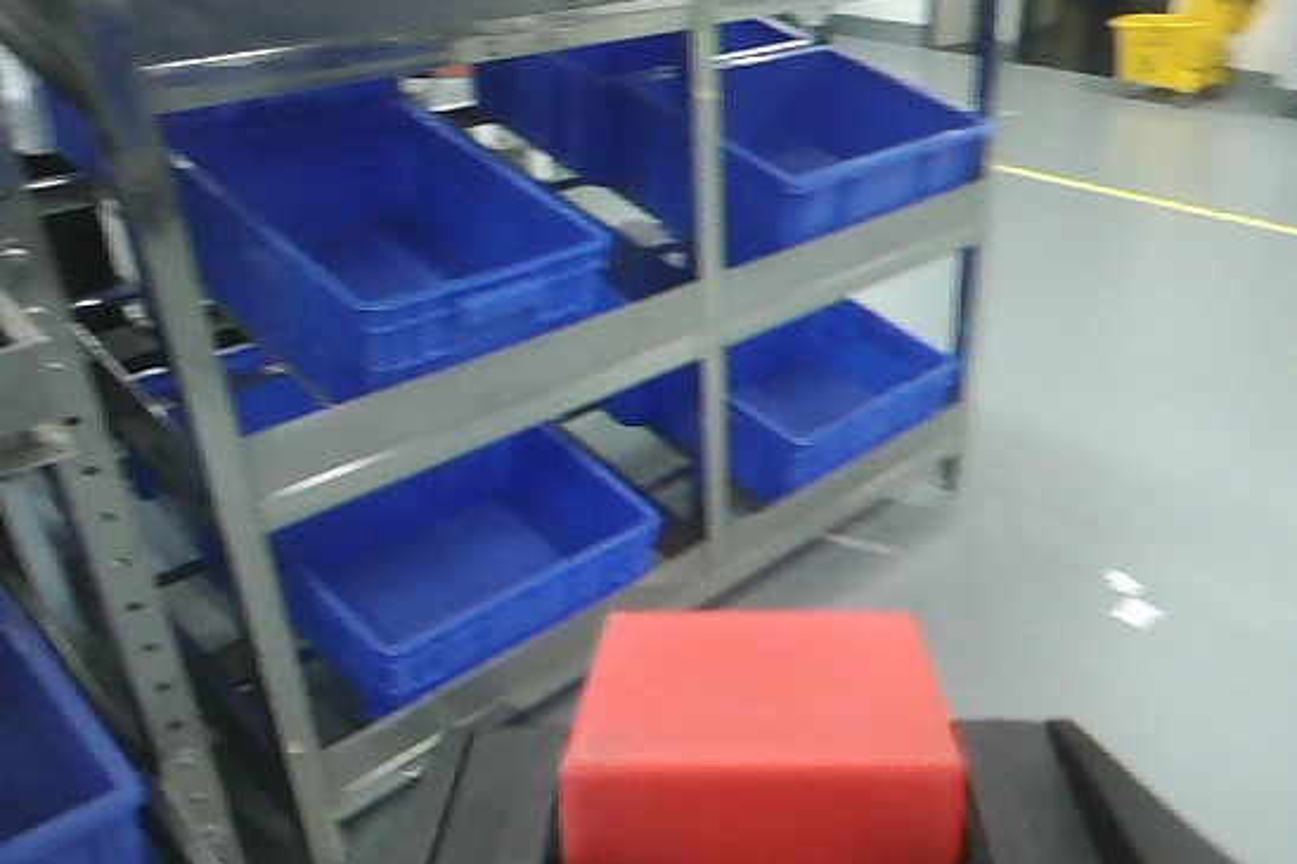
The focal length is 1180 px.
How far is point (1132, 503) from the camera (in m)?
2.12
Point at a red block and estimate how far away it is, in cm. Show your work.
Location: (765, 784)
Endpoints: (564, 850), (959, 850)
Span in pixels = 959 - 564 = 395 px
True span ≈ 3.1 cm
Depth = focal length * true span / span in pixels = 1180 * 3.1 / 395 = 9.3 cm
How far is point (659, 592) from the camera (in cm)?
165.8
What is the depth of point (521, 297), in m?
1.27
